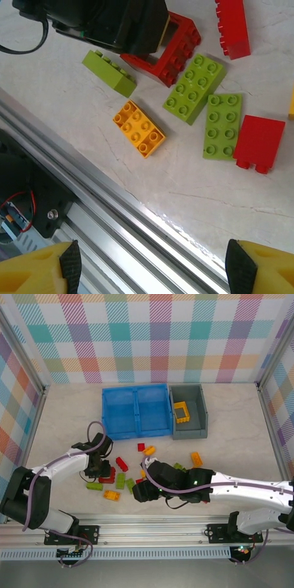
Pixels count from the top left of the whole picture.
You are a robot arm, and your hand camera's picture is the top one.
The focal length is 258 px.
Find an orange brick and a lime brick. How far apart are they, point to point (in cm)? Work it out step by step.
Orange brick: pixel (139, 128), depth ≈ 27.2 cm
Lime brick: pixel (109, 72), depth ≈ 28.3 cm
Difference in the image plane ≈ 7.1 cm
Depth difference = 28.3 − 27.2 = 1.1 cm
Total distance = √(difference in the image plane² + depth difference²) = √(7.1² + 1.1²) = 7.2 cm
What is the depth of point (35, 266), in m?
0.071
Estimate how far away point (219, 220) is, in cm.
24.3
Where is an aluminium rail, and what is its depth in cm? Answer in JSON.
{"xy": [119, 216], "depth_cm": 29.5}
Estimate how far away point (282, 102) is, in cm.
23.1
